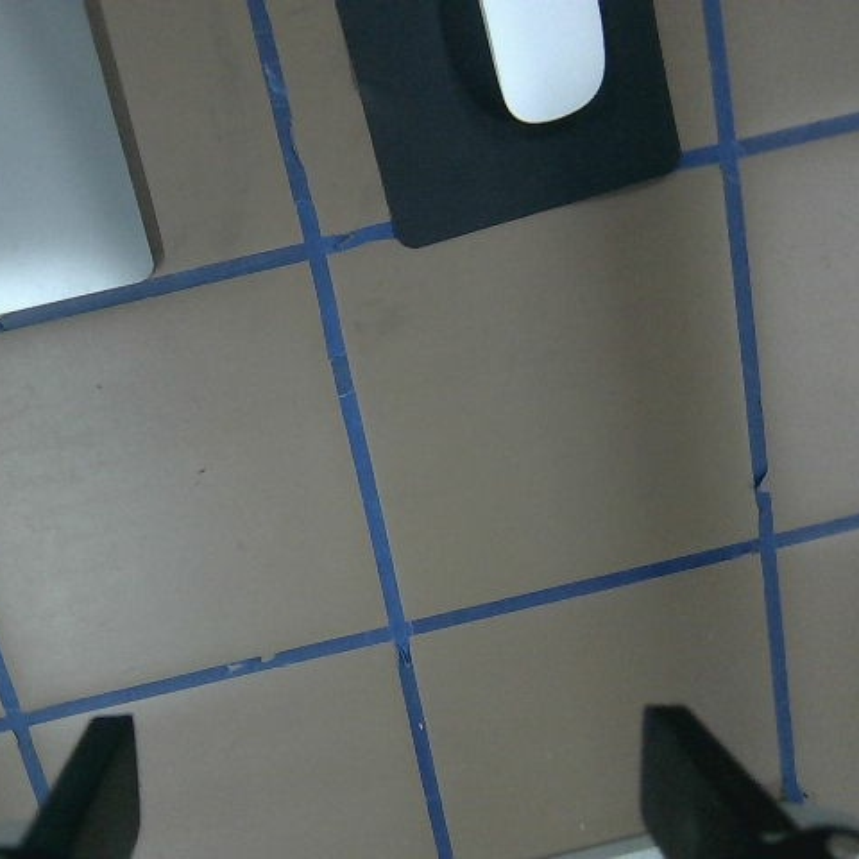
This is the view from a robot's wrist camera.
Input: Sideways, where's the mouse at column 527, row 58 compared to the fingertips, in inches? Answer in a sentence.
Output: To be in line with the mouse at column 527, row 58, the fingertips should slide 3.5 in to the right.
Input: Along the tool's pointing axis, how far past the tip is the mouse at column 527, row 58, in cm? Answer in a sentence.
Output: The axial distance from the jaws to the mouse at column 527, row 58 is 28.2 cm.
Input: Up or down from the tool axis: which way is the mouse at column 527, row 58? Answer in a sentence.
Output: To aim directly at the mouse at column 527, row 58, the end effector must shift, in its own frame, up.
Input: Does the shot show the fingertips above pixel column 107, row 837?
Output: Yes.
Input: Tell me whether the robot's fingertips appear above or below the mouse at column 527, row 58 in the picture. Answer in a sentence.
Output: In the picture, the robot's fingertips are below the mouse at column 527, row 58.
